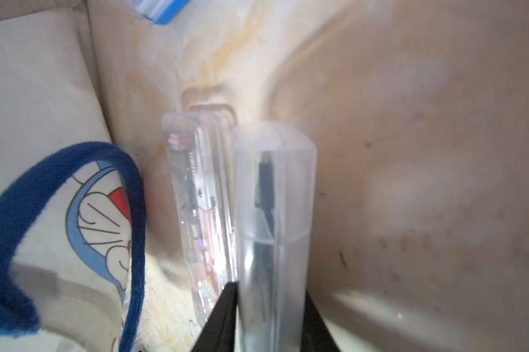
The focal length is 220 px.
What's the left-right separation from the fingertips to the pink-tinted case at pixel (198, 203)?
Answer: About 3.4 cm left.
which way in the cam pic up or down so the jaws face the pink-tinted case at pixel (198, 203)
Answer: Up in the wrist-cam view.
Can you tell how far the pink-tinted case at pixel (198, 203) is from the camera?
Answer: That's 12.1 cm.
